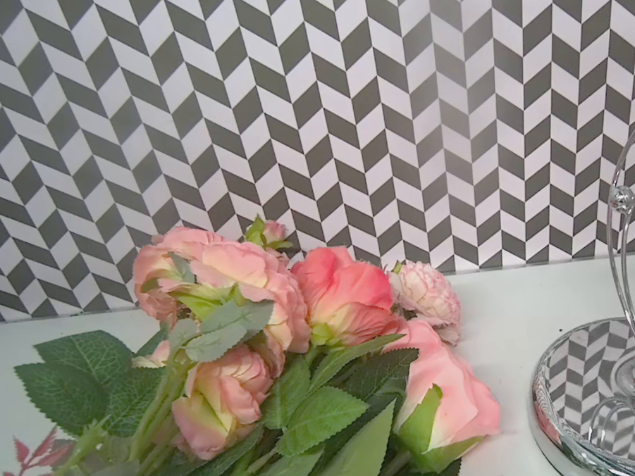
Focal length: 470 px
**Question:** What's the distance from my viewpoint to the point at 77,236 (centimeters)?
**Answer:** roughly 52.4 centimeters

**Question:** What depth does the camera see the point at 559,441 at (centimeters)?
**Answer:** roughly 23.8 centimeters

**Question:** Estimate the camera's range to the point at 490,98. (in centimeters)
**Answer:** roughly 40.0 centimeters

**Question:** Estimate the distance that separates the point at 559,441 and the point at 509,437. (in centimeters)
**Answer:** roughly 3.7 centimeters

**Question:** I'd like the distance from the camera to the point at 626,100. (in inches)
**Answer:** roughly 14.9 inches

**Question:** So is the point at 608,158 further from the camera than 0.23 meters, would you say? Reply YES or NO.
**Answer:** YES

